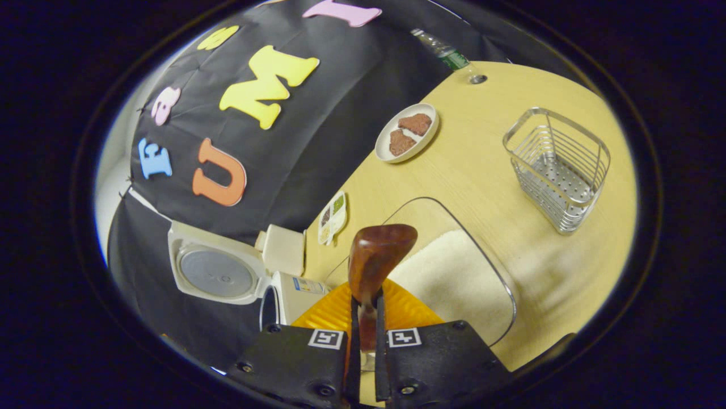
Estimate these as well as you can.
[request] From where the camera stands, is the small seasoning tray near (334, 218) or the open cooker near (227, 273) closer?
[reply] The open cooker
[request] please estimate depth for the wooden spoon near (374, 261)
[reply] 0.081 m
[request] How far does the point at (328, 270) lie from the point of view of this shot?
[reply] 0.474 m
